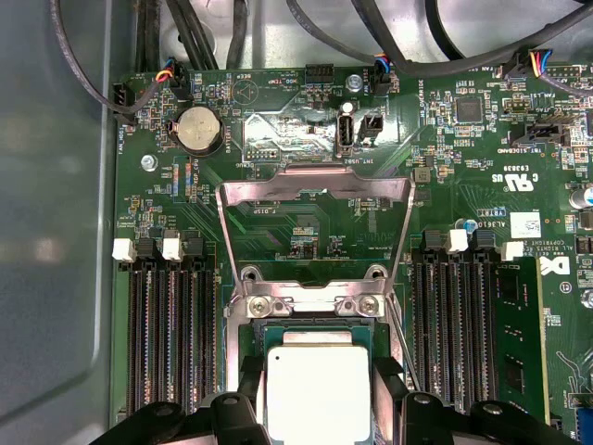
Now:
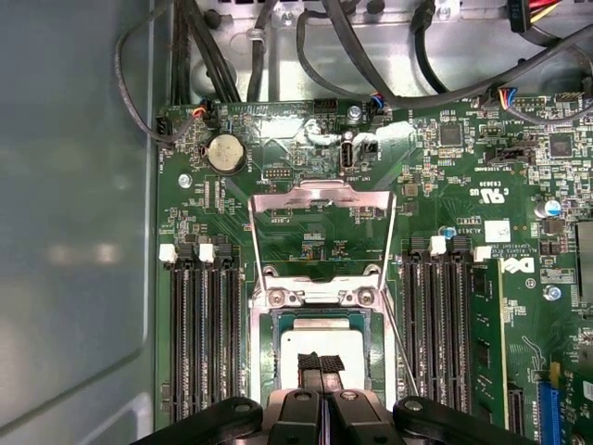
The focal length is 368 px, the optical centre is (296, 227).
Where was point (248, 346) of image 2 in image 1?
[225, 364]
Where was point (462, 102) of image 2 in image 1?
[482, 71]
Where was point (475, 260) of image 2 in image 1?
[503, 259]
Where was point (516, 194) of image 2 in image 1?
[547, 180]
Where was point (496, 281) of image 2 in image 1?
[533, 285]
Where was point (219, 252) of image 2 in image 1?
[188, 249]
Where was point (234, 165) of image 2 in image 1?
[209, 144]
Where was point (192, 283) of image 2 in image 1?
[155, 287]
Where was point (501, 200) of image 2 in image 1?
[530, 188]
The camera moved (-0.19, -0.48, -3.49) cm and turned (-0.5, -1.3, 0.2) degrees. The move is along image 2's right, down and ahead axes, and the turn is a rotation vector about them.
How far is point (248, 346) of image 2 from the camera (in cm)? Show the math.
In image 1: (225, 364)
Lens distortion: small
Corrected for the turn = (225, 364) rotated by (0.5, 1.3, -0.2) degrees = (234, 360)
Shift in x = 234 − 248 = -14 px
Pixels from centre = 234 − 296 = -62 px
Depth = (focal length × move right − pixels from centre × move ahead) / shift = (368 × (-0.19) − (-62) × (-3.49)) / (-14) = (-69.92 − 216.38) / (-14) = -286.3 / (-14) = 20.4 cm
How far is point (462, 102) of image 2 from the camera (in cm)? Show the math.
In image 1: (482, 71)
Lens distortion: small
Corrected for the turn = (482, 71) rotated by (0.5, 1.3, -0.2) degrees = (493, 65)
Shift in y = 65 − 102 = -37 px
Pixels from centre = 65 − 227 = -162 px
Depth = (focal length × move down − pixels from centre × move ahead) / shift = (368 × (-0.48) − (-162) × (-3.49)) / (-37) = (-176.64 − 565.38) / (-37) = -742.02 / (-37) = 20.1 cm
